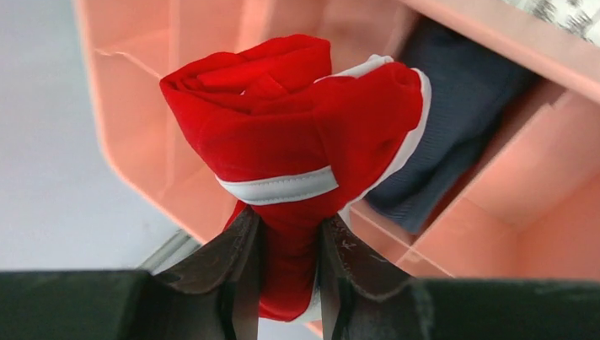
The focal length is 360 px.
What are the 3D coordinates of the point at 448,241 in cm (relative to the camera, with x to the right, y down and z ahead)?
(8.7, 4.2, 21.3)

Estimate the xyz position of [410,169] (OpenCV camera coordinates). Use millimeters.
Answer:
(54, 0, 176)

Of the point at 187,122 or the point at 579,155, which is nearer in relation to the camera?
the point at 187,122

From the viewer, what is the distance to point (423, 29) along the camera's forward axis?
148 millimetres

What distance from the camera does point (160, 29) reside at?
243 mm

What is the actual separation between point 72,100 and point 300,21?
0.231 meters

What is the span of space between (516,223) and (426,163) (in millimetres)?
99

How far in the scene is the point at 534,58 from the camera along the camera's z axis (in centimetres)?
10.8

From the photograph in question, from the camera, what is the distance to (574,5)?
0.161m

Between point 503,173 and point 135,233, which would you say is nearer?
point 503,173

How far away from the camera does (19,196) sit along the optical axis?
306 millimetres

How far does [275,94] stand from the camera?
0.106m

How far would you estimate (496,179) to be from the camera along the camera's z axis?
214mm

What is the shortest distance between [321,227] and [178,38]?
16.3 cm

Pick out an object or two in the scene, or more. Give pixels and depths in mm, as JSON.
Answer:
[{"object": "pink tray", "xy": [544, 171], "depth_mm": 198}, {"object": "rolled red underwear", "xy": [291, 129], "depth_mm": 96}]

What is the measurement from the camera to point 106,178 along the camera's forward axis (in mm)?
377

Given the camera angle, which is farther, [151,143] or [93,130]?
[93,130]

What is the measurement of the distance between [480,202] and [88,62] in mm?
274
